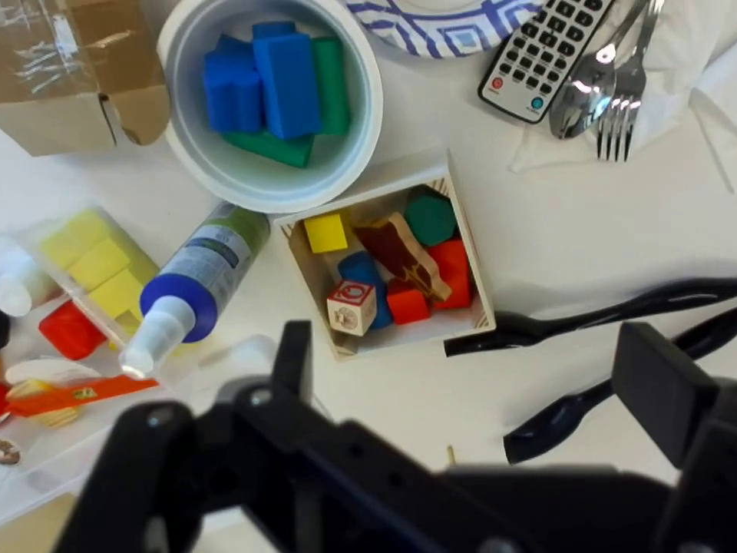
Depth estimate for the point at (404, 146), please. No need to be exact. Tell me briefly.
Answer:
17 inches.
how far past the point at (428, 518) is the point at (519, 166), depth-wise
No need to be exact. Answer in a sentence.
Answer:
That's about 14 inches.
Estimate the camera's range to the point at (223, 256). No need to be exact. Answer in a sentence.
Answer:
It's roughly 15 inches from the lens.
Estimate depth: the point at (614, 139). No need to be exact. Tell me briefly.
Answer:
16 inches.
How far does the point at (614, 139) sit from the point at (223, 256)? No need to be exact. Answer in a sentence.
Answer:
The distance is about 11 inches.
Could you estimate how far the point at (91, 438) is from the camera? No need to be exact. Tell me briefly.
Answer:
Close to 22 inches.
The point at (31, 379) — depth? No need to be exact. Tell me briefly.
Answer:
About 22 inches.
